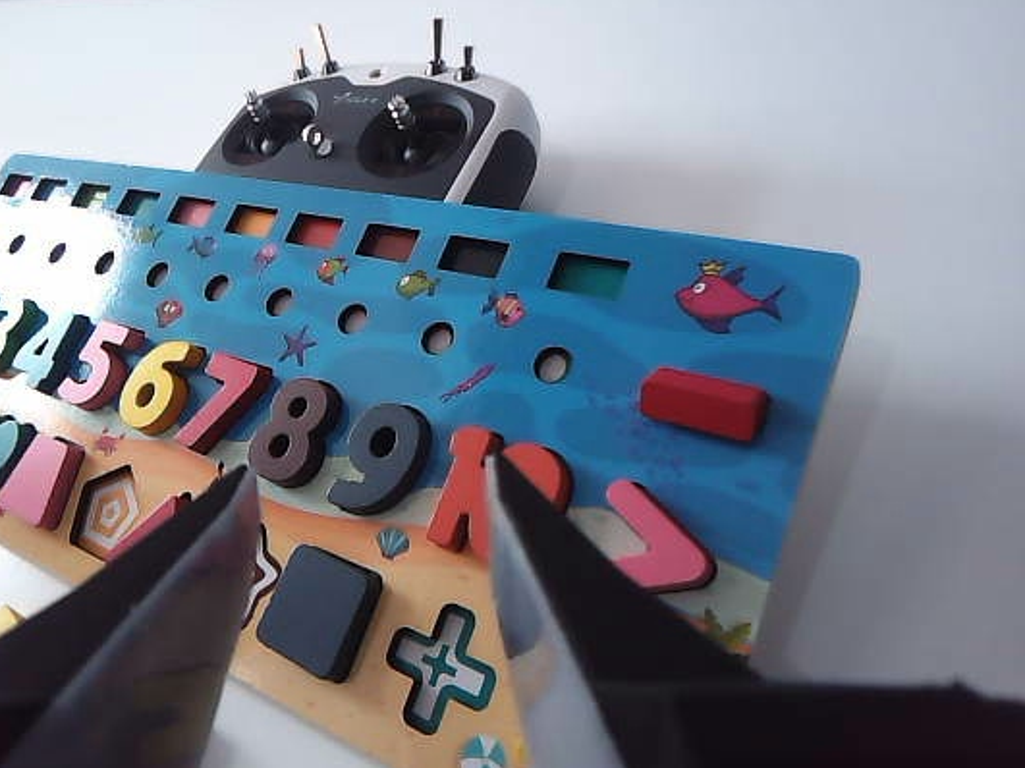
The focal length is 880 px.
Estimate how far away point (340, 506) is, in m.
0.290
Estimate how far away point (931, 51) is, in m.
0.398
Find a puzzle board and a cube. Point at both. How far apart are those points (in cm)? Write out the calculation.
Puzzle board: pixel (605, 352), depth ≈ 27.5 cm
Cube: pixel (319, 610), depth ≈ 27.7 cm
Difference in the image plane ≈ 12.1 cm
Depth difference = 27.7 − 27.5 = 0.2 cm
Total distance = √(difference in the image plane² + depth difference²) = √(12.1² + 0.2²) = 12.1 cm
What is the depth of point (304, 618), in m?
0.279
